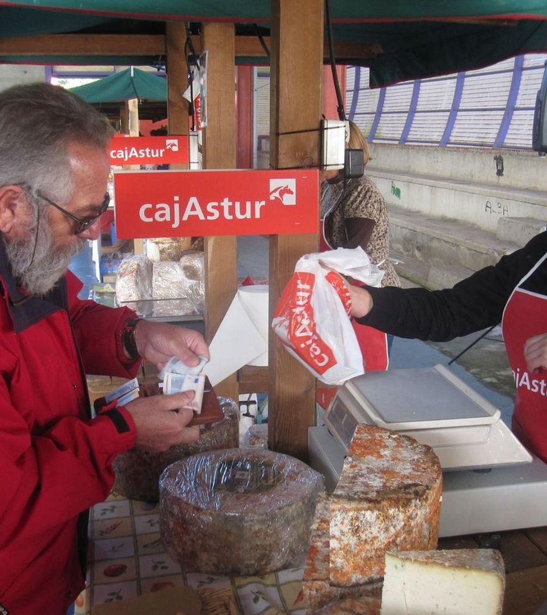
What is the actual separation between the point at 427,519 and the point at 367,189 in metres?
2.37

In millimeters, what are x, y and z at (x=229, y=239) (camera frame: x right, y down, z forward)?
(-210, -321, 3021)

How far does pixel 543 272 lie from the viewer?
5.53 feet

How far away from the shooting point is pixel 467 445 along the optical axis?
1.31 m

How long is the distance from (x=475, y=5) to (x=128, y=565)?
85.1 inches

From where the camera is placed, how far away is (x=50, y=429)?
120cm

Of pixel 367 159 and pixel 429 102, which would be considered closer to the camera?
pixel 367 159

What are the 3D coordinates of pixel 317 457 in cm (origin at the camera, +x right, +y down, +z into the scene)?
(11, 37, 159)

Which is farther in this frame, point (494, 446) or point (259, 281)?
point (259, 281)

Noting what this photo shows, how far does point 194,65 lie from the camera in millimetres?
3865

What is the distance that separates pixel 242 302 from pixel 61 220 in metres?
1.49

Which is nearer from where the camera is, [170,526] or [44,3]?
[170,526]

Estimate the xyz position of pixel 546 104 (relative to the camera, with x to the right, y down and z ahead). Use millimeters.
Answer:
(1025, -766, 2408)

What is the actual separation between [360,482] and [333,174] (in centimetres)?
213

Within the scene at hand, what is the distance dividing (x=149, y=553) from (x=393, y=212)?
8.95 metres

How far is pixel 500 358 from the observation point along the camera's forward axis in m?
5.40

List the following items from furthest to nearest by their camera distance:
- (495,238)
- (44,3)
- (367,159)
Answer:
(495,238)
(367,159)
(44,3)

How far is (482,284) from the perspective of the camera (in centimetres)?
186

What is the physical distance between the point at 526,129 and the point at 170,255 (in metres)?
5.42

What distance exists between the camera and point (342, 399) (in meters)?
1.50

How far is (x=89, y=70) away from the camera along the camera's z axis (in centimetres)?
1658

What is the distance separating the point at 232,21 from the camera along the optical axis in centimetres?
274

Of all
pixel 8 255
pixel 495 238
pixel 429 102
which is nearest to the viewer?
pixel 8 255
